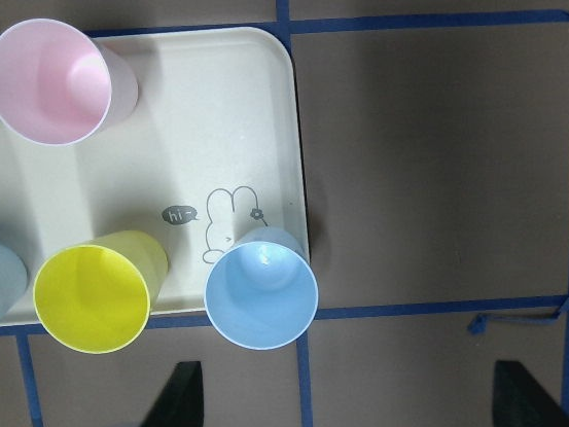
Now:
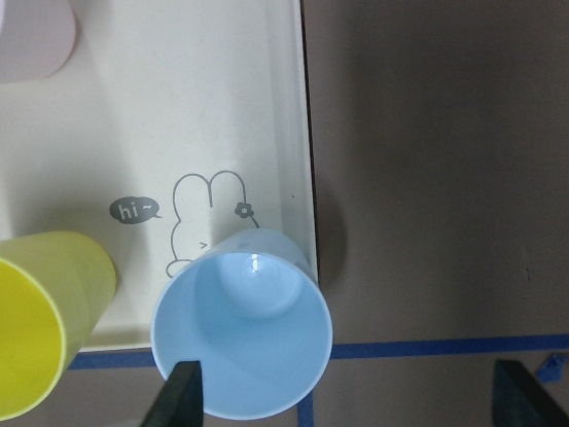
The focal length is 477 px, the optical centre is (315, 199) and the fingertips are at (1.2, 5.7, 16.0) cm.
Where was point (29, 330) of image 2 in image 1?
[112, 299]
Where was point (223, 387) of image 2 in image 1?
[248, 331]
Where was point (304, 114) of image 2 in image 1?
[297, 146]
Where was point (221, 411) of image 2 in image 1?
[247, 344]
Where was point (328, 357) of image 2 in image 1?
[315, 312]
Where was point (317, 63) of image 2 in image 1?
[306, 110]
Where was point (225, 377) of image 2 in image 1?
[249, 325]
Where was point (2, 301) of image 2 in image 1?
[95, 279]
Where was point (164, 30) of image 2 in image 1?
[198, 89]
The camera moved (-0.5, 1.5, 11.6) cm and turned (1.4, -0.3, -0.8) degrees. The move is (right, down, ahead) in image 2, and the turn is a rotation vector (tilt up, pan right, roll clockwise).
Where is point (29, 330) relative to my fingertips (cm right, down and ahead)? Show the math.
In image 1: (112, 299)
Lens distortion: small
Without the rotation = (112, 299) rotated by (-1.4, 0.3, 0.8) degrees = (112, 308)
Parallax in x = 112 - 29 = 83 px
Pixels from centre = 112 - 315 = -203 px
Depth = (focal length * move right - pixels from centre * move ahead) / parallax = (477 * (-0.5) - (-203) * 11.6) / 83 = (-238.5 - (-2354.8)) / 83 = 2116.3 / 83 = 25.5 cm
Right of the camera = (x - centre x) * depth / focal length = (29 - 315) * 25.5 / 477 = -15.3 cm
Down from the camera = (y - centre y) * depth / focal length = (330 - 199) * 25.5 / 477 = 7.0 cm
From the fingertips = (right, down, depth) - fingertips = (-15.3, 7.0, 25.5) - (1.2, 5.7, 16.0) = (-16.5, 1.3, 9.5) cm
Would closing now pinch that exact spot? no
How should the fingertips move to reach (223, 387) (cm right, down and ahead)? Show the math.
In image 1: (248, 331)
Lens distortion: small
Without the rotation = (248, 331) rotated by (-1.4, 0.3, 0.8) degrees = (248, 343)
Parallax in y = 343 - 387 = -44 px
Pixels from centre = 343 - 199 = 144 px
Depth = (focal length * move down - pixels from centre * move ahead) / parallax = (477 * 1.5 - 144 * 11.6) / (-44) = (715.5 - 1670.4) / (-44) = -954.9 / (-44) = 21.7 cm
Right of the camera = (x - centre x) * depth / focal length = (223 - 315) * 21.7 / 477 = -4.2 cm
Down from the camera = (y - centre y) * depth / focal length = (387 - 199) * 21.7 / 477 = 8.6 cm
From the fingertips = (right, down, depth) - fingertips = (-4.2, 8.6, 21.7) - (1.2, 5.7, 16.0) = (-5.4, 2.9, 5.7) cm
Would closing now pinch that exact spot? no
